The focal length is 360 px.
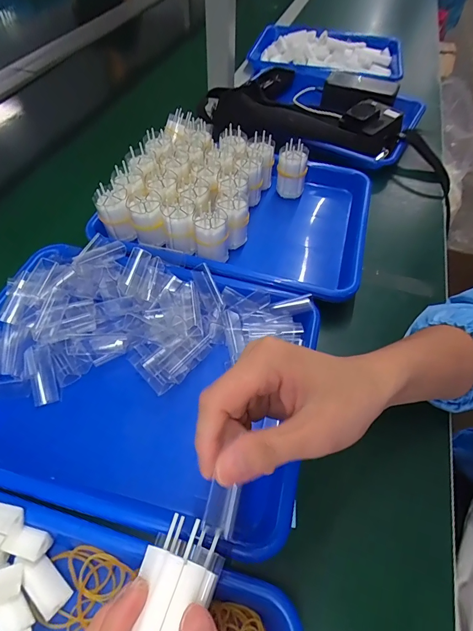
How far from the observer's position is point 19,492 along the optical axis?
267 mm

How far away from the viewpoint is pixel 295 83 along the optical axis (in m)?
0.76

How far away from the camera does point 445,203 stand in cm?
55.2

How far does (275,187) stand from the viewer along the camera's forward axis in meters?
0.53

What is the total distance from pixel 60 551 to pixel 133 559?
6.2 cm

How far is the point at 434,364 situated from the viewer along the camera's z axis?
26.9 cm

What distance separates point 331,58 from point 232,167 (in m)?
0.61

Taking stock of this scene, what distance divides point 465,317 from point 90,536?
0.35 meters

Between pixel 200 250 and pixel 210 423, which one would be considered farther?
pixel 200 250

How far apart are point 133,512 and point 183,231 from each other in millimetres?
280

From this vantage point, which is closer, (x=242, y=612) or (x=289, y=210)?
(x=242, y=612)

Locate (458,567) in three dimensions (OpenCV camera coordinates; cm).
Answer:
(23.7, 27.0, 38.3)

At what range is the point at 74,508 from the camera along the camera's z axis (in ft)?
0.86

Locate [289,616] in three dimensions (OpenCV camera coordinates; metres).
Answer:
(0.034, 0.195, 0.231)

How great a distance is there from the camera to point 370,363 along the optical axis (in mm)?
249

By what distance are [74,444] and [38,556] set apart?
0.09 m

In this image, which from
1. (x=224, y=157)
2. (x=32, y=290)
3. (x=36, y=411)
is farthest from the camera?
(x=224, y=157)

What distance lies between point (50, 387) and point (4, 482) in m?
0.09

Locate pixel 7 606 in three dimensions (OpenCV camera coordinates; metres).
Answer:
(-0.152, 0.194, 0.239)

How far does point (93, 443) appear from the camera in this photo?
0.33 metres

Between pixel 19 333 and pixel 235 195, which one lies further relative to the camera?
pixel 235 195

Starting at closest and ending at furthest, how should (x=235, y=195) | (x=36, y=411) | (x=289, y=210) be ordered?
1. (x=36, y=411)
2. (x=235, y=195)
3. (x=289, y=210)
